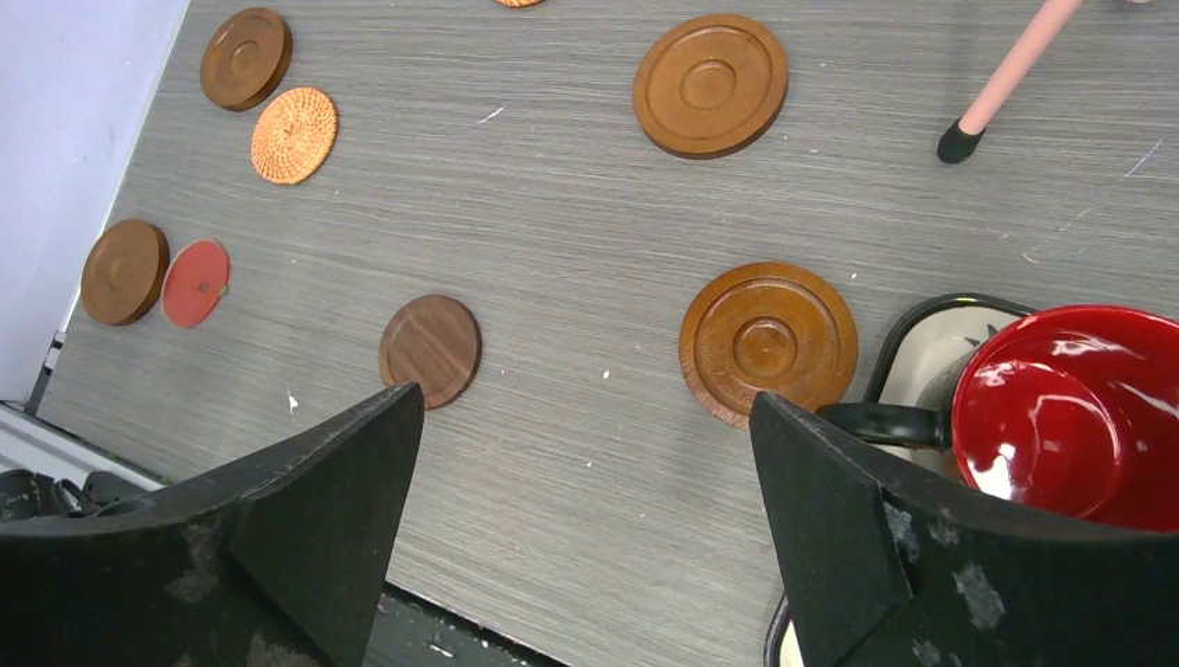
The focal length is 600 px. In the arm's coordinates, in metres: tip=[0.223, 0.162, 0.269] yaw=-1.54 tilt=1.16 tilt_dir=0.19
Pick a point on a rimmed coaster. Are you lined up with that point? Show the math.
Rimmed coaster: pixel (768, 339)
Spot straight below the gripper: (726, 454)
Error right in the image: about 0.031 m
Error up in the image: about 0.071 m
Image right, in the arm's axes = (cos(yaw), sin(yaw)) = (cos(-1.54), sin(-1.54)) = (0.031, -1.000)
Image up, in the arm's axes = (-sin(yaw), cos(yaw)) = (1.000, 0.031)
Move = error right * image right + error up * image up = 0.031 * (0.031, -1.000) + 0.071 * (1.000, 0.031) = (0.072, -0.029) m
New position = tip + move = (0.223, 0.162) + (0.072, -0.029) = (0.295, 0.133) m
Length of the move = sqrt(0.072^2 + (-0.029)^2) = 0.078 m
Lined up (within 0.02 m)? 0.078 >= 0.02, so no
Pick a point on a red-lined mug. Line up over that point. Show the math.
Red-lined mug: pixel (1078, 417)
Spot straight below the gripper: (726, 454)
Error right in the image: about 0.187 m
Error up in the image: about 0.015 m
Image right, in the arm's axes = (cos(yaw), sin(yaw)) = (cos(-1.54), sin(-1.54)) = (0.031, -1.000)
Image up, in the arm's axes = (-sin(yaw), cos(yaw)) = (1.000, 0.031)
Move = error right * image right + error up * image up = 0.187 * (0.031, -1.000) + 0.015 * (1.000, 0.031) = (0.021, -0.187) m
New position = tip + move = (0.223, 0.162) + (0.021, -0.187) = (0.244, -0.025) m
Length of the move = sqrt(0.021^2 + (-0.187)^2) = 0.188 m
Lined up before the move (within 0.02 m)? 0.188 >= 0.02, so no
